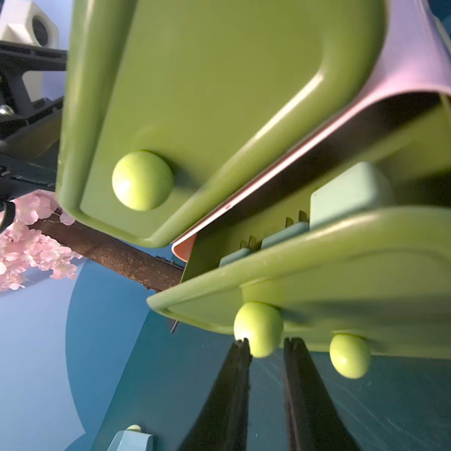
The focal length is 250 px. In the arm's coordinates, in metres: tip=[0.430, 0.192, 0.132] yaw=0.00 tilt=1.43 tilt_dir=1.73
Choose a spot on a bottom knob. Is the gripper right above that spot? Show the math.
Bottom knob: pixel (350, 355)
Going straight down, the gripper lands at: (423, 430)
Gap right in the picture ≈ -0.002 m
Gap up in the picture ≈ 0.023 m
Picture right, in the arm's axes = (cos(yaw), sin(yaw)) = (cos(0.00), sin(0.00)) = (1.000, 0.000)
Picture up, in the arm's axes = (-sin(yaw), cos(yaw)) = (0.000, 1.000)
Move = gap right × picture right + gap up × picture up = -0.002 × (1.000, 0.000) + 0.023 × (0.000, 1.000) = (-0.002, 0.023) m
Target = tip + move = (0.430, 0.192) + (-0.002, 0.023) = (0.428, 0.215) m
Length of the move = √((-0.002)² + 0.023²) = 0.023 m
Lined up (within 0.02 m)? 0.023 ≥ 0.02, so no
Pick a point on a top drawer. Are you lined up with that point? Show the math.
Top drawer: pixel (209, 117)
Going straight down, the gripper lands at: (423, 430)
Gap right in the picture ≈ 0.041 m (measured in the arm's xy plane; from this camera angle, the point appears left of the landing spot)
Gap up in the picture ≈ 0.042 m
Picture right, in the arm's axes = (cos(yaw), sin(yaw)) = (cos(0.00), sin(0.00)) = (1.000, 0.000)
Picture up, in the arm's axes = (-sin(yaw), cos(yaw)) = (0.000, 1.000)
Move = gap right × picture right + gap up × picture up = 0.041 × (1.000, 0.000) + 0.042 × (0.000, 1.000) = (0.041, 0.042) m
Target = tip + move = (0.430, 0.192) + (0.041, 0.042) = (0.471, 0.234) m
Length of the move = √(0.041² + 0.042²) = 0.059 m
Lined up (within 0.02 m)? 0.059 ≥ 0.02, so no
